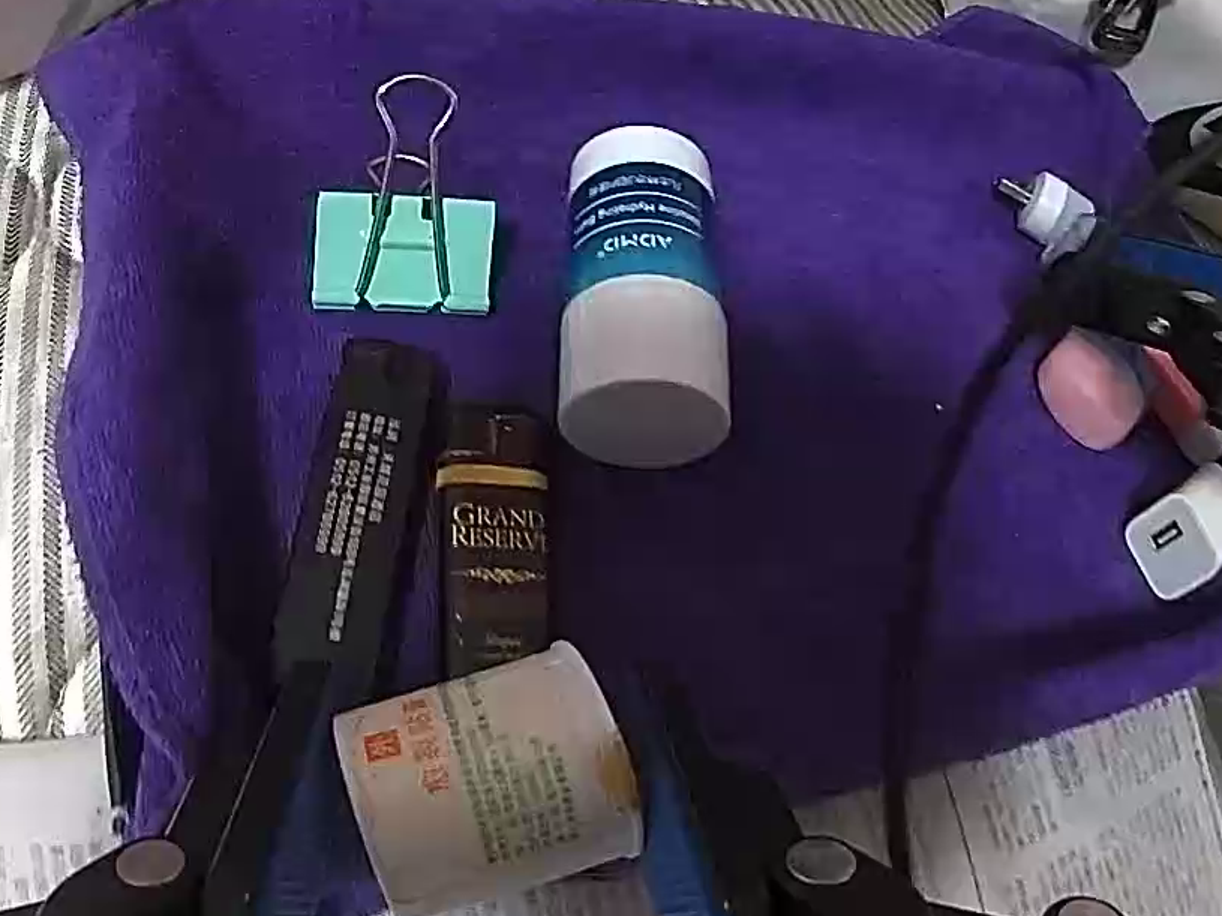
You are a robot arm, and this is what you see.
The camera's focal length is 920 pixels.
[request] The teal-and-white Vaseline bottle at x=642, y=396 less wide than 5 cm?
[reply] Yes
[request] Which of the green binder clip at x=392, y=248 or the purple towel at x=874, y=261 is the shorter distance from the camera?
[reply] The green binder clip
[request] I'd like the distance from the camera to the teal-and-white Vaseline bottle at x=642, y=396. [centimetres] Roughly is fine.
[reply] 18 cm
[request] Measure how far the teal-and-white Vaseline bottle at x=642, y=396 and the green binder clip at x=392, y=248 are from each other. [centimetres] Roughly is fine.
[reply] 7 cm
